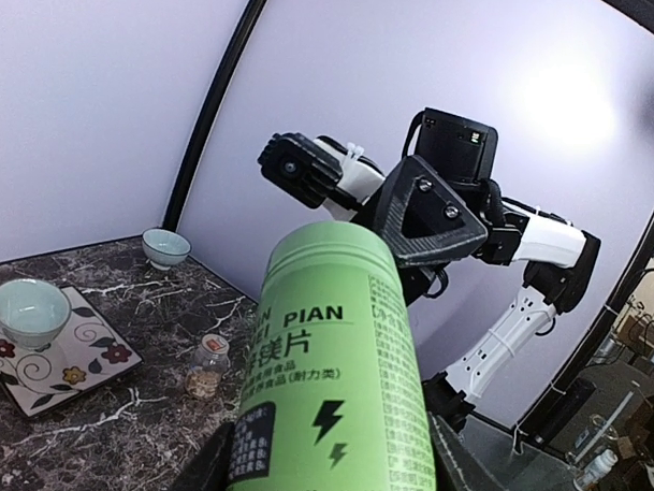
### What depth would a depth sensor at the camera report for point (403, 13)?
25.9 inches

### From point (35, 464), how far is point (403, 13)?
37.6 inches

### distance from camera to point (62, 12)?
15.7 inches

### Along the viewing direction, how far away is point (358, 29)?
27.6 inches

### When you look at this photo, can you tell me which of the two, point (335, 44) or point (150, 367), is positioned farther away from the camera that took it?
Point (335, 44)

